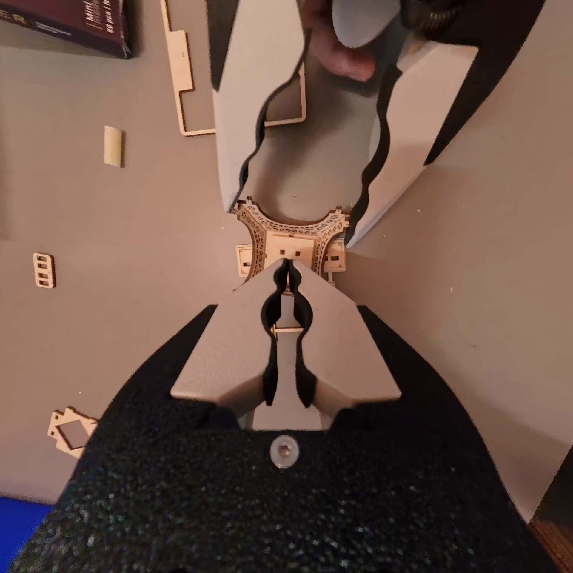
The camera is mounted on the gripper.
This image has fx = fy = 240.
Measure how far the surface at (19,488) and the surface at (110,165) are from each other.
About 15.1 inches.

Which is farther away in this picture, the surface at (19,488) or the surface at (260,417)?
The surface at (19,488).

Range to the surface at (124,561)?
Approximately 1.5 inches.

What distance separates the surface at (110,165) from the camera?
Close to 7.3 inches.

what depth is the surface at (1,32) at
6.7 inches.

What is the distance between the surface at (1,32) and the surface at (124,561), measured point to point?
12.4 inches or so.

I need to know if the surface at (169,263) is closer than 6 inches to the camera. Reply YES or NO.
NO

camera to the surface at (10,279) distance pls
Roughly 8.6 inches.

